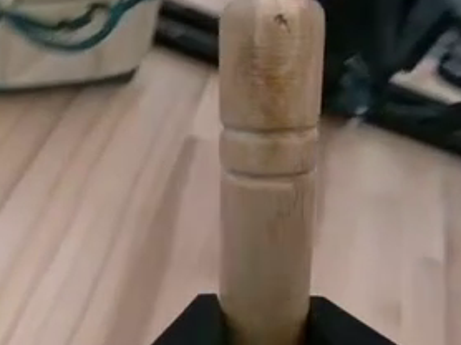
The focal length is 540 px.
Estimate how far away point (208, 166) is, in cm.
51.5
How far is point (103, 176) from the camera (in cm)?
47.7
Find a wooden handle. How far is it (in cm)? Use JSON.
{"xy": [271, 38], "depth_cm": 8.1}
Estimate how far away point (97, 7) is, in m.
0.436
